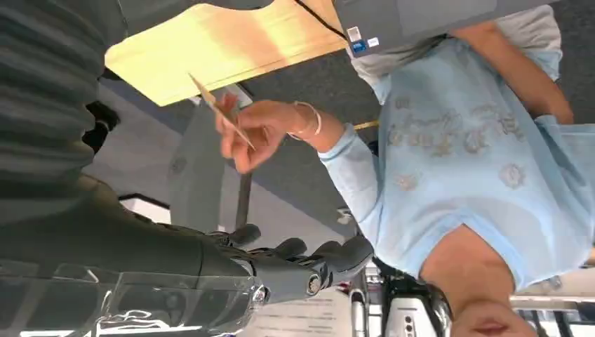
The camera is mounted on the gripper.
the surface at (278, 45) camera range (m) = 0.503
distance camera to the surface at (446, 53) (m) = 0.611
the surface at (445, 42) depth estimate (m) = 0.627
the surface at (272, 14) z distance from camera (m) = 0.449
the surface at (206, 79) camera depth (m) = 0.571
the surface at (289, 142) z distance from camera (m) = 2.153
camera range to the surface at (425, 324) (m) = 1.557
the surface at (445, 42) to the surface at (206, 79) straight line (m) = 0.491
